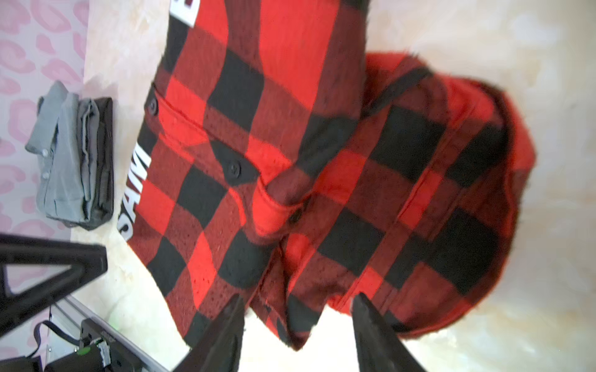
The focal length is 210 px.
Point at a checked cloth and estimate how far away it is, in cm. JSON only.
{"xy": [311, 118], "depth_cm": 10.9}
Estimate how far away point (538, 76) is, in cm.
12.1
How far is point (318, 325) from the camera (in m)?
0.18
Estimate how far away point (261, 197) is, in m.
0.13
